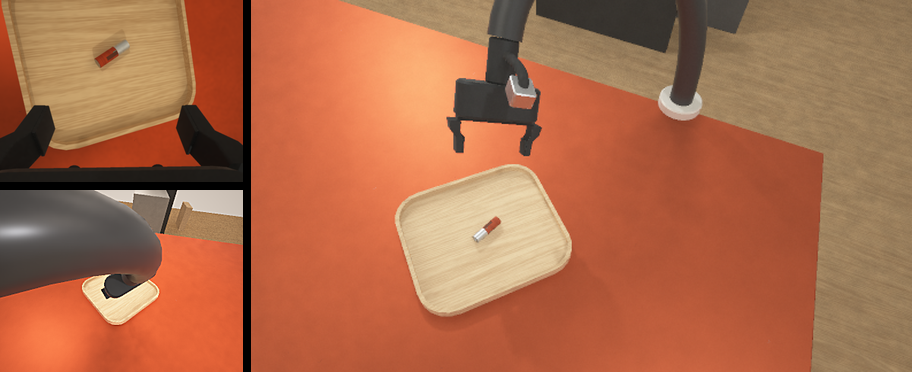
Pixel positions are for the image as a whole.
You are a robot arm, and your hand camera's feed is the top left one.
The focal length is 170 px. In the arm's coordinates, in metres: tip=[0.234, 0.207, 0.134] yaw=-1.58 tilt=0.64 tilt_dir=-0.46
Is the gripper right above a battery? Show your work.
Battery: at (112, 53)
Going straight down, the gripper lands at: (90, 103)
Offset right in the picture ≈ 0.026 m
Offset up in the picture ≈ 0.065 m
Picture right, in the arm's axes = (cos(yaw), sin(yaw)) = (cos(-1.58), sin(-1.58)) = (-0.009, -1.000)
Picture up, in the arm's axes = (-sin(yaw), cos(yaw)) = (1.000, -0.009)
Move = offset right · picture right + offset up · picture up = 0.026 · (-0.009, -1.000) + 0.065 · (1.000, -0.009) = (0.065, -0.027) m
Target = tip + move = (0.234, 0.207) + (0.065, -0.027) = (0.299, 0.180) m
Length of the move = √(0.065² + (-0.027)²) = 0.070 m
Lined up (within 0.02 m)? 0.070 ≥ 0.02, so no
